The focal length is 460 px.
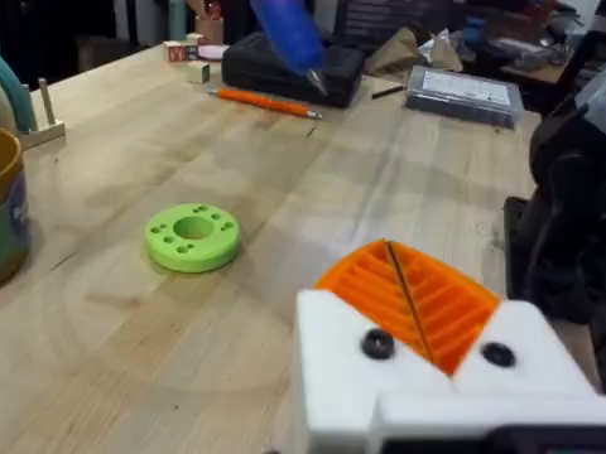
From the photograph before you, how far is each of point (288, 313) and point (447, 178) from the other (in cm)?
34.2

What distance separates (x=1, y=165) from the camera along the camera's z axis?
0.387m

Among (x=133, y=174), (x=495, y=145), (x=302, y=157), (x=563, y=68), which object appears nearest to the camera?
(x=133, y=174)

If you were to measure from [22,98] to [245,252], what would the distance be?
32.7 cm

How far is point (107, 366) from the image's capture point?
12.47 inches

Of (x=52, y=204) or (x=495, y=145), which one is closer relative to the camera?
(x=52, y=204)

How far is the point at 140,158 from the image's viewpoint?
562 mm

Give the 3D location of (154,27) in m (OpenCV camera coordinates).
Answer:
(-0.734, -0.989, 2.247)

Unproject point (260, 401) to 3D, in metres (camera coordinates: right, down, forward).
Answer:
(-0.029, 0.119, 0.311)

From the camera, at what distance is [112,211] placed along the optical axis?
46.7 cm

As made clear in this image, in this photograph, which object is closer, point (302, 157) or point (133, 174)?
point (133, 174)

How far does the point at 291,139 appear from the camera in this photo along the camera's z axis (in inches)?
26.00

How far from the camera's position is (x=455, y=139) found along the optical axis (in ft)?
2.403

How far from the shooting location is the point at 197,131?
643mm

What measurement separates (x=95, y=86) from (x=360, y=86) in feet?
1.560

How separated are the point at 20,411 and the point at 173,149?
0.381 meters

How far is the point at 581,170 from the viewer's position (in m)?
0.387

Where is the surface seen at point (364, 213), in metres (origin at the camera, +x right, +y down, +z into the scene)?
(0.069, -0.015, 0.524)

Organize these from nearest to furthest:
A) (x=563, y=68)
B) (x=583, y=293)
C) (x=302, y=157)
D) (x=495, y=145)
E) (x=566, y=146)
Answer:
(x=566, y=146) < (x=583, y=293) < (x=302, y=157) < (x=495, y=145) < (x=563, y=68)

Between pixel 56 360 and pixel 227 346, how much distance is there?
0.121 m

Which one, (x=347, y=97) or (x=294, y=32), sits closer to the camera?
(x=294, y=32)

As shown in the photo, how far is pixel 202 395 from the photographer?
1.014 ft

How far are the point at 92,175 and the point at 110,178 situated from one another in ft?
0.069
